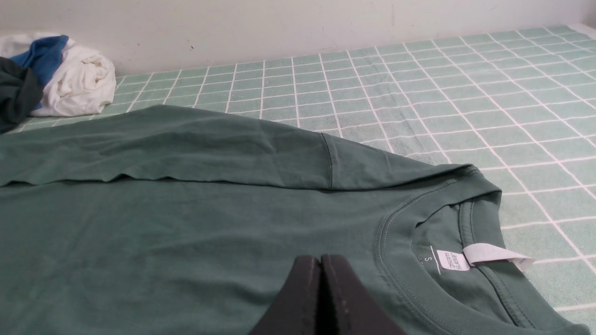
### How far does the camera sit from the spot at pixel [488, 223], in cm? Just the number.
33.9

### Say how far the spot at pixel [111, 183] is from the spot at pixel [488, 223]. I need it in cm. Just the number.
36.6

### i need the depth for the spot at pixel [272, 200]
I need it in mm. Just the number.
399

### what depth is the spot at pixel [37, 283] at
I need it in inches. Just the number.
13.3

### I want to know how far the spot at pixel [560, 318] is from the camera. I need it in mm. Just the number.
260

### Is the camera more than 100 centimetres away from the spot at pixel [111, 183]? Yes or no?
No.

